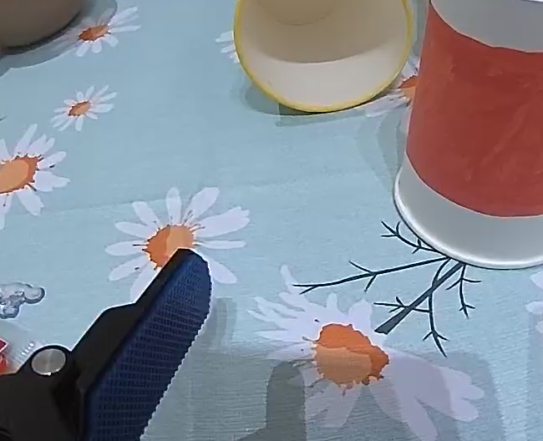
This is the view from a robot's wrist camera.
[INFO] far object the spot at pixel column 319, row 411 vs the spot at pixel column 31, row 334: the spot at pixel column 31, row 334
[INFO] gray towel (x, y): not found
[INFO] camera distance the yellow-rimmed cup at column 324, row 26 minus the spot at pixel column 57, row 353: 14.0 cm
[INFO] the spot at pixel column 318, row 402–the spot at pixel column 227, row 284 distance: 5.1 cm
